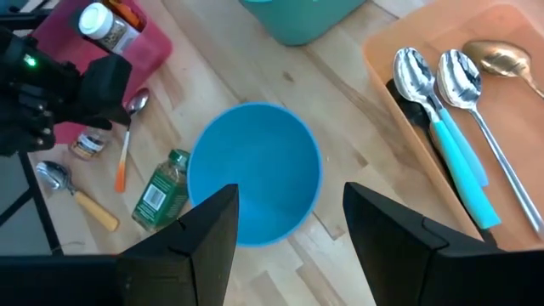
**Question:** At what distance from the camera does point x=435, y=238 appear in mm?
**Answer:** 63 millimeters.

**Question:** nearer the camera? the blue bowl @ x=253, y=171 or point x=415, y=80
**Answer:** Point x=415, y=80.

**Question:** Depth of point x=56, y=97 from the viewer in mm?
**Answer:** 301 millimeters.

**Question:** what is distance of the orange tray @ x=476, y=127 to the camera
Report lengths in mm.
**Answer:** 289 millimeters.

